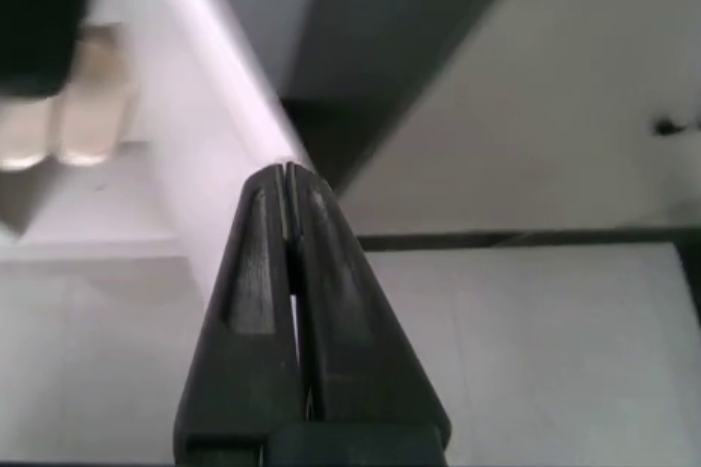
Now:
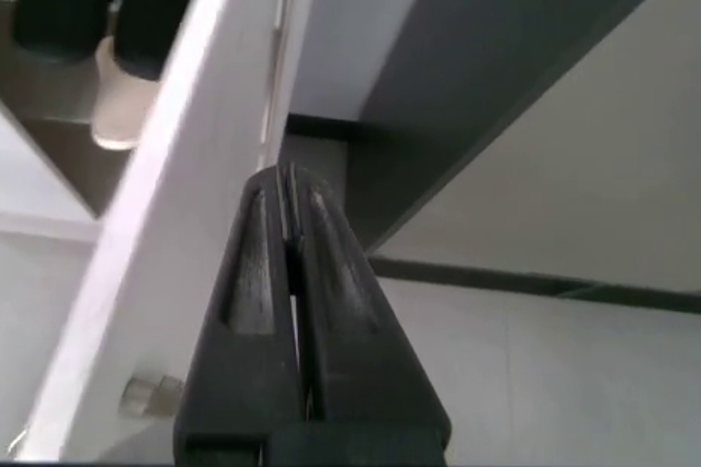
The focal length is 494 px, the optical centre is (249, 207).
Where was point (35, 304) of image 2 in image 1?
out of view
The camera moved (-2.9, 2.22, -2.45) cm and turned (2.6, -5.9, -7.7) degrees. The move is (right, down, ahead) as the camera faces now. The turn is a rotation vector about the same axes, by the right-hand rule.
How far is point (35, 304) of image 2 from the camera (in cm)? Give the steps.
Same point in image 1: out of view, so can't triangulate
Estimated depth ~ 97.6 cm
